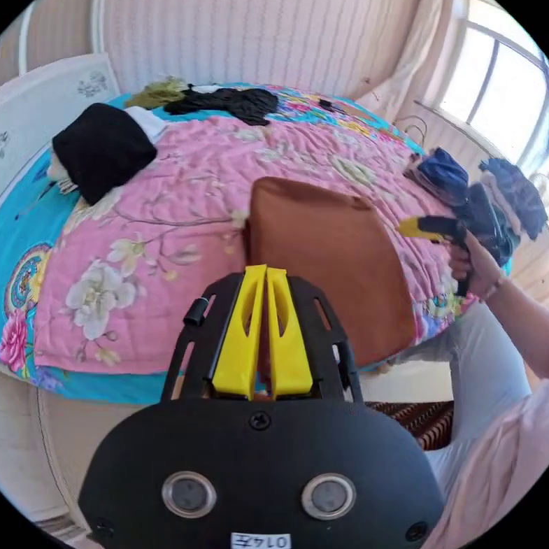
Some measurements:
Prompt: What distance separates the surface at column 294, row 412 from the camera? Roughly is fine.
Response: 0.05 metres

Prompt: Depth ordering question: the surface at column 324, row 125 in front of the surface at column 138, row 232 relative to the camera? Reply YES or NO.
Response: NO

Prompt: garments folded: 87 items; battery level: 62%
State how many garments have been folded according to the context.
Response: 87 items

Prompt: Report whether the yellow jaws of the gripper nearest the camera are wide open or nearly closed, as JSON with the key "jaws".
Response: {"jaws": "nearly closed"}

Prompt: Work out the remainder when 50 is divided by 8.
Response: The remainder is 2.

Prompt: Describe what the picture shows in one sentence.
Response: A black gripper with yellow jaws faces a bed with pink floral bedding, a brown item and piles of clothes, while a person on the right holds another yellow-tipped gripper.

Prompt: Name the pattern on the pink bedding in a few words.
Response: White flowers with leafy stems

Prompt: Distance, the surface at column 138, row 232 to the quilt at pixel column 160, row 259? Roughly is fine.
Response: 0.08 metres

